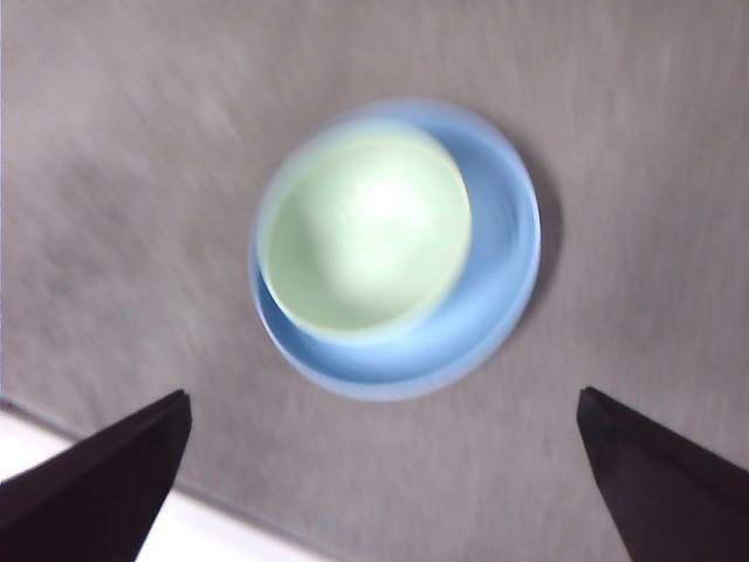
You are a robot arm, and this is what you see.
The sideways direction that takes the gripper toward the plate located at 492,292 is right.
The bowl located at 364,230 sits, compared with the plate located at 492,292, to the left in the photo.
